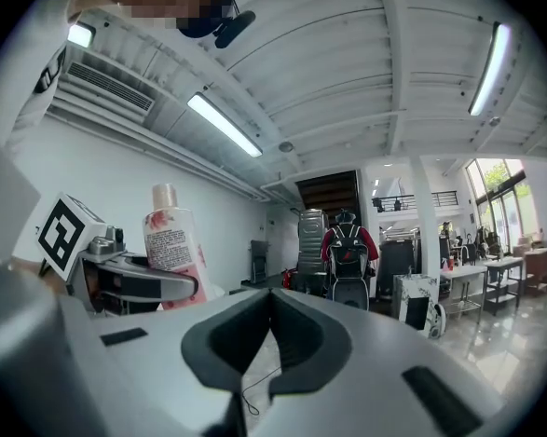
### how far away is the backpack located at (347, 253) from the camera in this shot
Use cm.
129 centimeters

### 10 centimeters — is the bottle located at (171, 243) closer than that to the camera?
nope

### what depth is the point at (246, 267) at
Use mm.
3582 millimeters

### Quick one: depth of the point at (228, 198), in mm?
3271 millimeters

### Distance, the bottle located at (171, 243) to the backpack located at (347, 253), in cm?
147 centimeters

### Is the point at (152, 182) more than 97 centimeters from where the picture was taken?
yep

